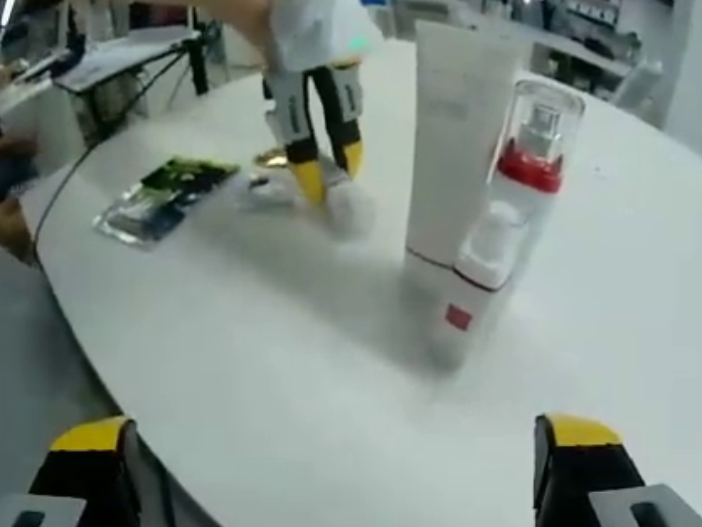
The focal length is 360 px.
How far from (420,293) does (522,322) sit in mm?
86

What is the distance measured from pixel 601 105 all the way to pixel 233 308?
104.6 cm

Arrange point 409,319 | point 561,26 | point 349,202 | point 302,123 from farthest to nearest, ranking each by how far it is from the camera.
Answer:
point 561,26 > point 349,202 > point 302,123 > point 409,319

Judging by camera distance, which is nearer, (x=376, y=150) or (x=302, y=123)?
(x=302, y=123)

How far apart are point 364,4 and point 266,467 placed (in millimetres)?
2998

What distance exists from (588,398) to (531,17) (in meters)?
4.681

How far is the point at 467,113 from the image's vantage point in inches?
6.91

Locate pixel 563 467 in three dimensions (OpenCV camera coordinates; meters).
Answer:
(0.054, 0.051, 0.068)

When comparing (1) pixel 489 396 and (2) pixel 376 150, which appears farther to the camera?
(2) pixel 376 150

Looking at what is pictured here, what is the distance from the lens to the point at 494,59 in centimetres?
15.1

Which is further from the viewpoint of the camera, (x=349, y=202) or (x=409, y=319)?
(x=349, y=202)

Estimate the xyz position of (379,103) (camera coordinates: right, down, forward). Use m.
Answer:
(0.050, -0.271, 0.562)

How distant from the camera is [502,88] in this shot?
158 millimetres

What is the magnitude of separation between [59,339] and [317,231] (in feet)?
0.852

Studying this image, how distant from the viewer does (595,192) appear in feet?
1.303

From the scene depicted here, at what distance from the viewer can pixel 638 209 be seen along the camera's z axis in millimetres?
380

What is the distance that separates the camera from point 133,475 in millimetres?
74

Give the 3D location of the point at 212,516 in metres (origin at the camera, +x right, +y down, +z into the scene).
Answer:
(-0.076, 0.143, 0.153)

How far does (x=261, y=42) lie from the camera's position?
0.242 metres

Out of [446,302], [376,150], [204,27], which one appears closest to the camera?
[446,302]

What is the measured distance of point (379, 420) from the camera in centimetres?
20.2

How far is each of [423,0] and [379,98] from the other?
156.2 centimetres

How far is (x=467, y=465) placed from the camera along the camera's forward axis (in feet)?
0.589
